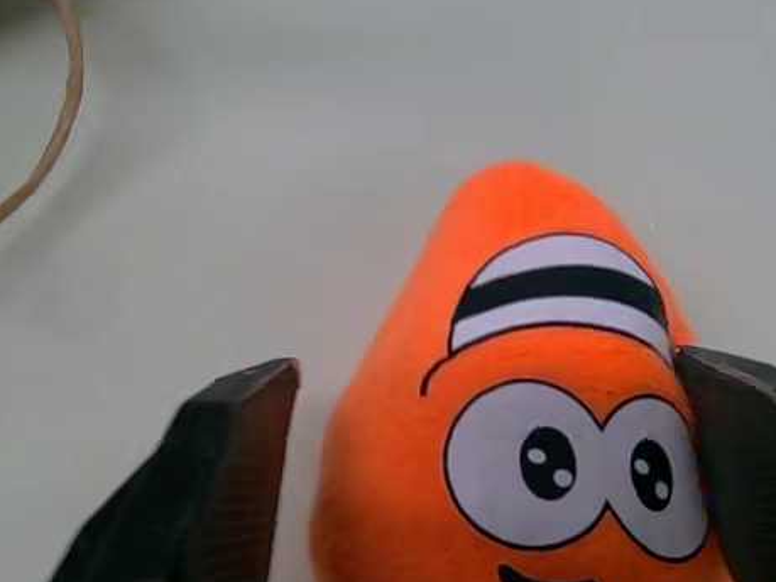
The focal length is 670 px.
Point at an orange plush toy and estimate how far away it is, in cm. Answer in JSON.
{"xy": [516, 545], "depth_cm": 8.0}
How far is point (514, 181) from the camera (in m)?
0.12
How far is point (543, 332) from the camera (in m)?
0.09
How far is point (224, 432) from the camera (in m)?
0.07
